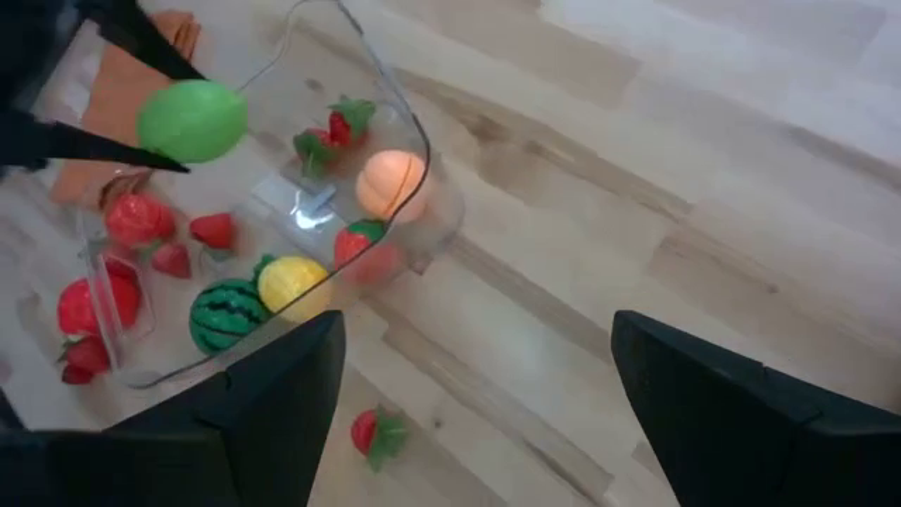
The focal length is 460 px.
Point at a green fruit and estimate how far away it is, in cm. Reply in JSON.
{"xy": [192, 119], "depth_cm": 25.1}
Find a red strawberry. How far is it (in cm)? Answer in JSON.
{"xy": [171, 261], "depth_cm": 40.8}
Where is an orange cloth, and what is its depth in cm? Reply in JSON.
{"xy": [89, 183], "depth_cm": 47.0}
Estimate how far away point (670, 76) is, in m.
0.32
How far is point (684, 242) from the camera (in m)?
0.30
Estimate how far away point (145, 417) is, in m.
0.06
